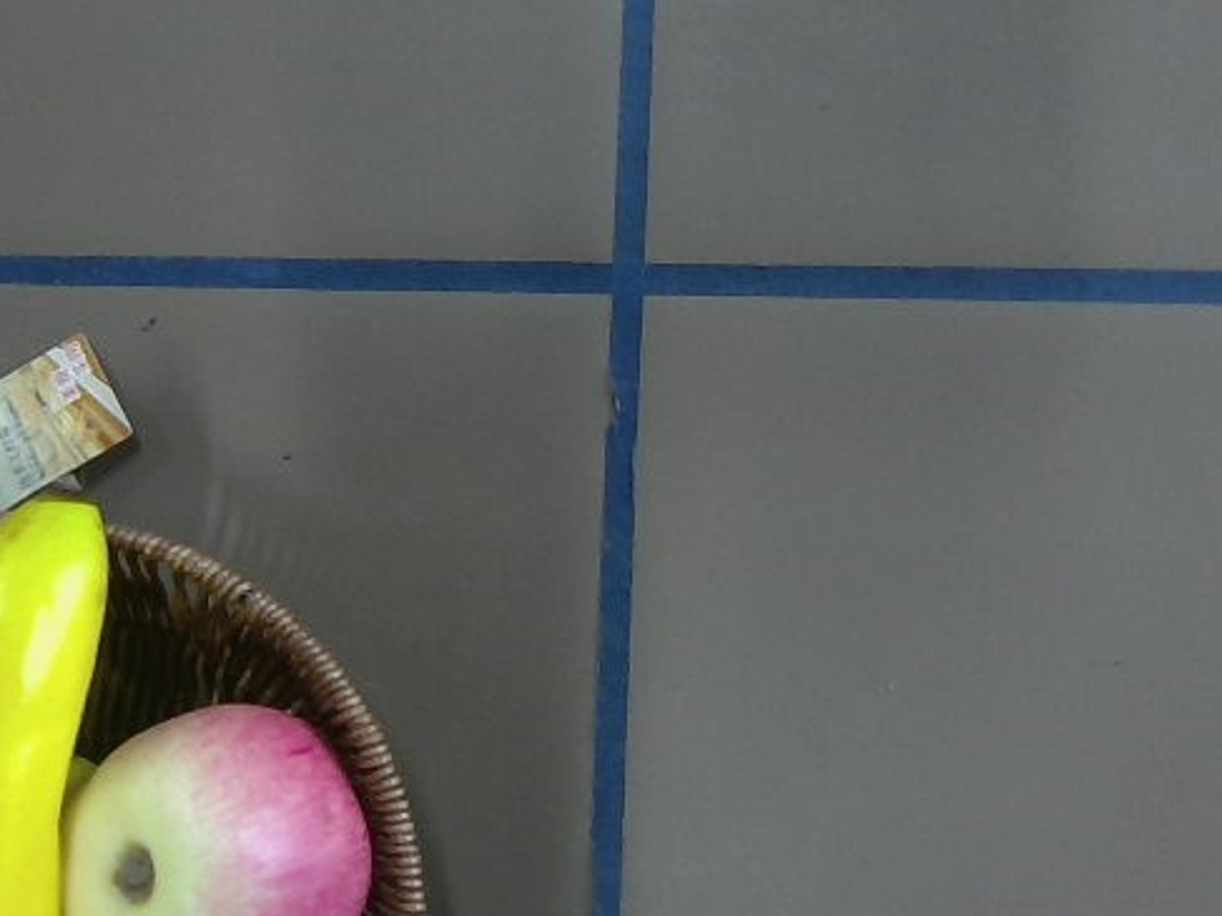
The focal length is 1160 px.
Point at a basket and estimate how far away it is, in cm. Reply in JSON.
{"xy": [194, 638], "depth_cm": 36.4}
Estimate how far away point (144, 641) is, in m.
0.369
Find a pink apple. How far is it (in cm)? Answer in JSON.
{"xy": [217, 836], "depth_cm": 28.8}
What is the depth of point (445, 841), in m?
0.367
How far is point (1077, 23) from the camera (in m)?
0.351
